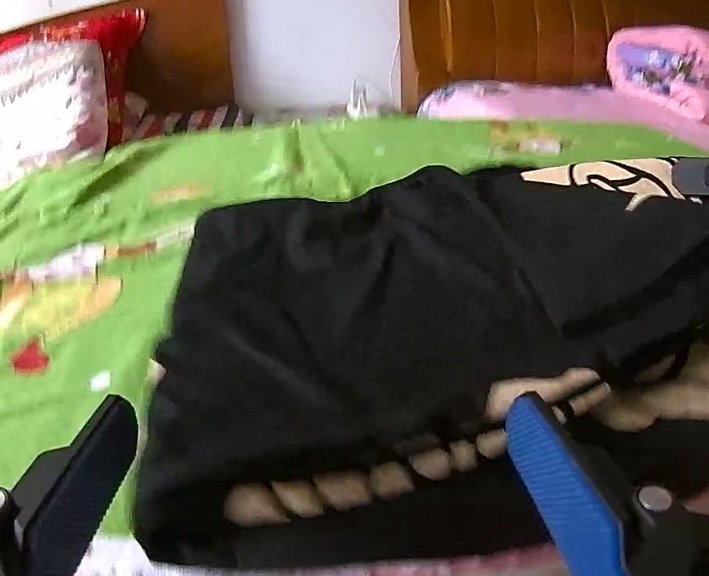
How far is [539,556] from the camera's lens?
128mm

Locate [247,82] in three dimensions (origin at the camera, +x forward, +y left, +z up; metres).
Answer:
(1.589, 0.375, 0.733)

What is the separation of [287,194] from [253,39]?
1420 mm

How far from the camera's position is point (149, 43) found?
1.397 m

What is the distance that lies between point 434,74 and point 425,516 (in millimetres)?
1662

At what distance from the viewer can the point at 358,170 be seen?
43.1 centimetres

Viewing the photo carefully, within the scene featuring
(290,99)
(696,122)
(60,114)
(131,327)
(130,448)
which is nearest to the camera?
(130,448)

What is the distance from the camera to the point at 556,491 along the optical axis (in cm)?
8.5

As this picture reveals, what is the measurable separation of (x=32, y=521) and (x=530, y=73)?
185.6 cm

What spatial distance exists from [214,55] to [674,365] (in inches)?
65.58

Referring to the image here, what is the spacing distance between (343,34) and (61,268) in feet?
5.157

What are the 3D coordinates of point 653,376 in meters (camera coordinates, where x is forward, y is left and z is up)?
(0.176, -0.128, -0.038)

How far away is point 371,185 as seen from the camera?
0.392 meters

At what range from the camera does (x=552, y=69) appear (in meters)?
1.574

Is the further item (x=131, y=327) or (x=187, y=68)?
(x=187, y=68)

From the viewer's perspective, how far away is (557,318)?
0.154m

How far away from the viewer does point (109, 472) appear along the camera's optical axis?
0.287 feet

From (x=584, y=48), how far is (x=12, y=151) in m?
1.957

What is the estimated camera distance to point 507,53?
5.009ft

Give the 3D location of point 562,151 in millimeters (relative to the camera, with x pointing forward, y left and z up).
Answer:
(502, -239, 153)

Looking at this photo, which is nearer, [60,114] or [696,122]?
[60,114]

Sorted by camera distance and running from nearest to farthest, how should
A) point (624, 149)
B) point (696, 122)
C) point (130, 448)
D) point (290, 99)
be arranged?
point (130, 448) < point (624, 149) < point (696, 122) < point (290, 99)

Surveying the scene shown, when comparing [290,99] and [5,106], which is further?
[290,99]
